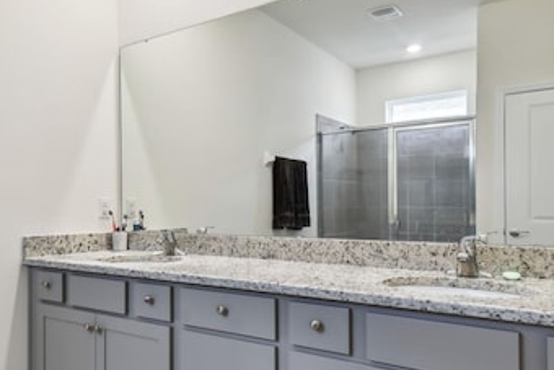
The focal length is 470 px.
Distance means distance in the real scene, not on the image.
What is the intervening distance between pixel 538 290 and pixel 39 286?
6.67 feet

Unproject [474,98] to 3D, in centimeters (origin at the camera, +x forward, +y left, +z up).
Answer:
(173, -71, 31)

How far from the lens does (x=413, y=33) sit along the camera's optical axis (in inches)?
73.3

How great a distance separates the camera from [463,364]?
112 cm

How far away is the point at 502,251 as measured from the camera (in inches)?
63.4

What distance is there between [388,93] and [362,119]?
0.46 ft

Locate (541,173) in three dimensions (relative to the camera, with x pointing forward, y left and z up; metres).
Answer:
(1.57, -0.86, 0.03)

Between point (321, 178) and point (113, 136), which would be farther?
point (113, 136)

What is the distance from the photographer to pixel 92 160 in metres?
2.51

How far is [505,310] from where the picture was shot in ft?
3.49

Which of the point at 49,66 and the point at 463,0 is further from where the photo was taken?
the point at 49,66

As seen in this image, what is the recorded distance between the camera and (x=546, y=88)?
1.58m

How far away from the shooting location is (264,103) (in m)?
2.23

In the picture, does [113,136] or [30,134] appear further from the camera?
[113,136]

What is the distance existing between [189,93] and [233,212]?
2.32 feet

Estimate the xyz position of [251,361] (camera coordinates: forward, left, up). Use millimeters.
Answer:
(1456, 83, -563)

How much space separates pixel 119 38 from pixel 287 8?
1.12 metres

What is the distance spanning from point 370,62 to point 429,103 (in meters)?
0.30

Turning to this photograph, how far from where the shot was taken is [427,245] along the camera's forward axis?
1746 millimetres

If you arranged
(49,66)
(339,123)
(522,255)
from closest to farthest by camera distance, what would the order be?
(522,255) < (339,123) < (49,66)

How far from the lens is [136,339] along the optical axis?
1.75m

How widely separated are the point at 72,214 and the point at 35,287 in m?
0.42

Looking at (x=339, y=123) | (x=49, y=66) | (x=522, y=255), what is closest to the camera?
(x=522, y=255)
